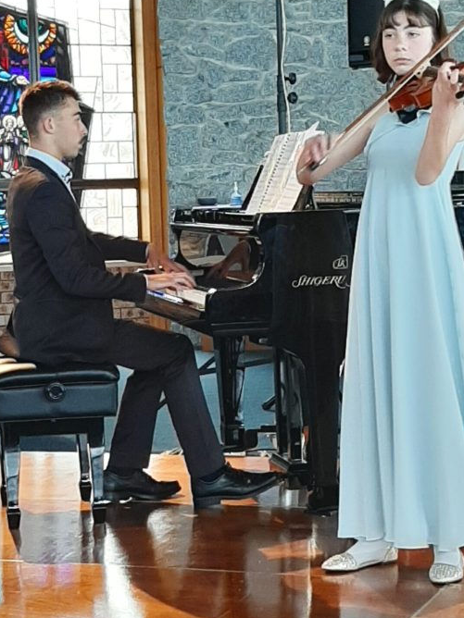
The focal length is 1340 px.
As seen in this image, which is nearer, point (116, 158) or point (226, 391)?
point (226, 391)

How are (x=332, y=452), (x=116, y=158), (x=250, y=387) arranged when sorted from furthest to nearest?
(x=116, y=158), (x=250, y=387), (x=332, y=452)

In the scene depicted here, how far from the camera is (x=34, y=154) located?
4.45 meters

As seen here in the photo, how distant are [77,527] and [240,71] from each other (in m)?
5.23

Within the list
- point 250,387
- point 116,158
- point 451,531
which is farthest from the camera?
point 116,158

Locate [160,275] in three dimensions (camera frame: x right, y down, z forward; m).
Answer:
(-0.24, -0.11, 4.47)

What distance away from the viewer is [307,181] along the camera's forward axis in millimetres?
3988

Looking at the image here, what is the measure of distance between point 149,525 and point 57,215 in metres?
1.06

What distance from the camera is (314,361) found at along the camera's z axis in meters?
4.23

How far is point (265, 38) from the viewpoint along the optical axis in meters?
8.99

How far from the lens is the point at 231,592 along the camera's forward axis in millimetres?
3615

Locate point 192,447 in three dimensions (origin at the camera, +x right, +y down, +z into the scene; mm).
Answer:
(-135, 468, 4514)

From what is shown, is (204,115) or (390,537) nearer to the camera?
(390,537)

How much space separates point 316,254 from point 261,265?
18 centimetres

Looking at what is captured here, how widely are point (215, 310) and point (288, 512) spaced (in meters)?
0.77

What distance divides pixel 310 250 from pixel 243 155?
495 cm

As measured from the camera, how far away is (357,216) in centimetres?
431

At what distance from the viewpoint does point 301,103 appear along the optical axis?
8.91m

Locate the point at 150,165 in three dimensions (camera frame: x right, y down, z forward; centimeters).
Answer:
(-63, -111, 1031)

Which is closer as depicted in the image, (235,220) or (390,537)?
(390,537)

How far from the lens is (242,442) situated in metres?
5.04

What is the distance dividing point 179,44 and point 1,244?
87.9 inches

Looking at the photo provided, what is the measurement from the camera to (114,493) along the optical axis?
4.66 meters
